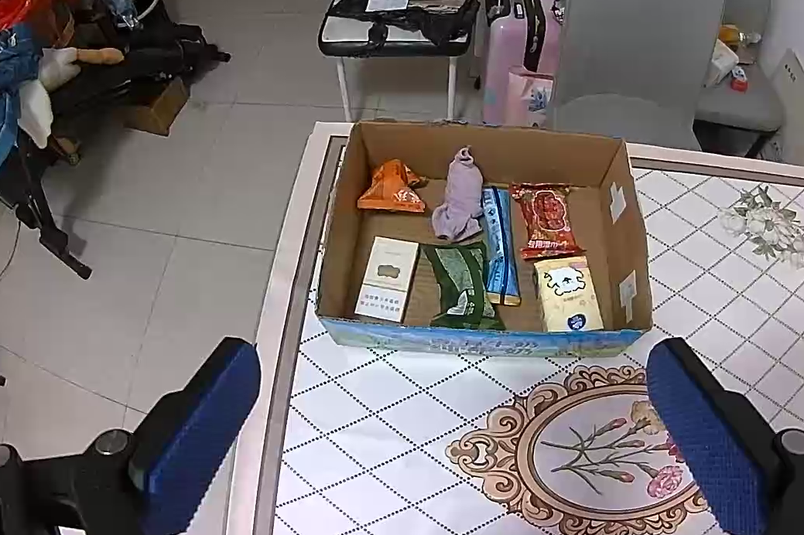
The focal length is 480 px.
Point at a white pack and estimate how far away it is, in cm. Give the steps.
Location: (389, 279)
Endpoints: (364, 274), (410, 284)
Apparent span = √((410 - 364)² + (284 - 274)²) = 47 px
Physical span ≈ 5.6 cm
Distance from the camera = focal length · physical span / apparent span = 480 · 5.6 / 47 = 57.2 cm
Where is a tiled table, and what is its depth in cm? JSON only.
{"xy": [741, 318], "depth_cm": 53.7}
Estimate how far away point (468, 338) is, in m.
0.437
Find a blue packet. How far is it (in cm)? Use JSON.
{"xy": [497, 239], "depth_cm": 56.8}
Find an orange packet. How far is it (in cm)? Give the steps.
Location: (393, 187)
Endpoints: (391, 212), (393, 159)
Apparent span = √((393 - 391)² + (212 - 159)²) = 53 px
Physical span ≈ 6.6 cm
Distance from the camera = focal length · physical span / apparent span = 480 · 6.6 / 53 = 59.8 cm
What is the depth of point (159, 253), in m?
1.332
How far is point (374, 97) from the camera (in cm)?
169.6
